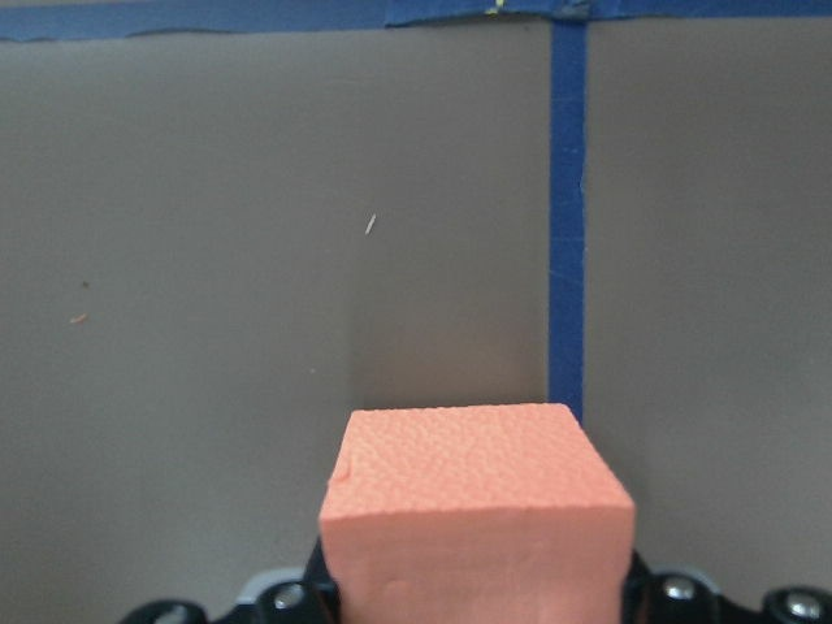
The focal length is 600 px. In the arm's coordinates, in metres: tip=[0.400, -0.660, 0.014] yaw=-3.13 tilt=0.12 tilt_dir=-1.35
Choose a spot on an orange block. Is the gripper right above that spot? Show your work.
Orange block: pixel (484, 514)
Spot straight below the gripper: (463, 529)
Error right in the picture ~ 0.003 m
Error up in the picture ~ 0.018 m
Picture right, in the arm's axes = (cos(yaw), sin(yaw)) = (cos(-3.13), sin(-3.13)) = (-1.000, -0.012)
Picture up, in the arm's axes = (-sin(yaw), cos(yaw)) = (0.012, -1.000)
Move = error right * picture right + error up * picture up = 0.003 * (-1.000, -0.012) + 0.018 * (0.012, -1.000) = (-0.003, -0.018) m
Goal = tip + move = (0.400, -0.660) + (-0.003, -0.018) = (0.397, -0.678) m
Length of the move = sqrt((-0.003)**2 + (-0.018)**2) = 0.018 m
Lined up (within 0.02 m)? 0.018 < 0.02, so yes
